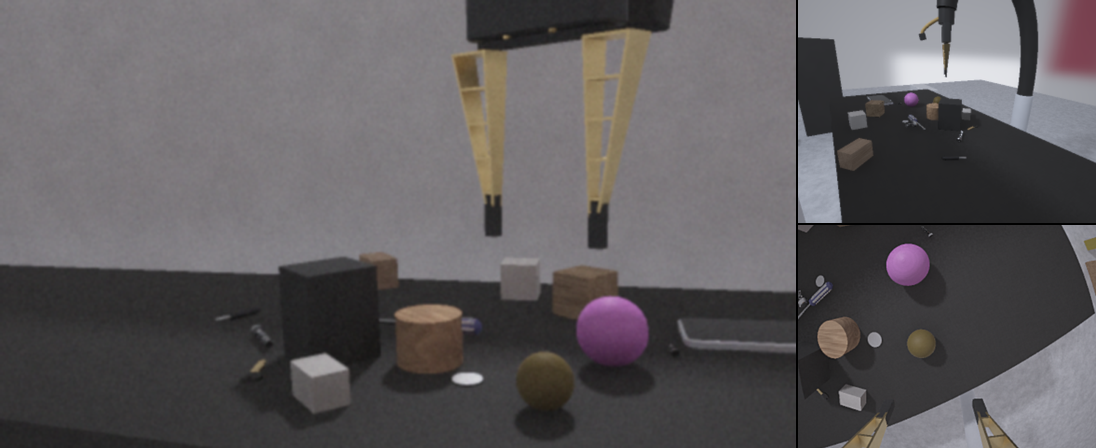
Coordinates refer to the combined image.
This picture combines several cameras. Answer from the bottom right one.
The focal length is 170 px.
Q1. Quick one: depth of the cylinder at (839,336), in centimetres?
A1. 22 centimetres

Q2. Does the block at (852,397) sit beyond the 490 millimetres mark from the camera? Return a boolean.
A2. false

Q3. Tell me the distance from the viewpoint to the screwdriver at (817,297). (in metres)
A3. 0.23 metres

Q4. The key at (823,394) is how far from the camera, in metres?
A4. 0.28 metres

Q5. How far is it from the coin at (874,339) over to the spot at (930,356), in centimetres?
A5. 9 centimetres

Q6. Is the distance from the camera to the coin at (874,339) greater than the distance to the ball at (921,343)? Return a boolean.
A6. true

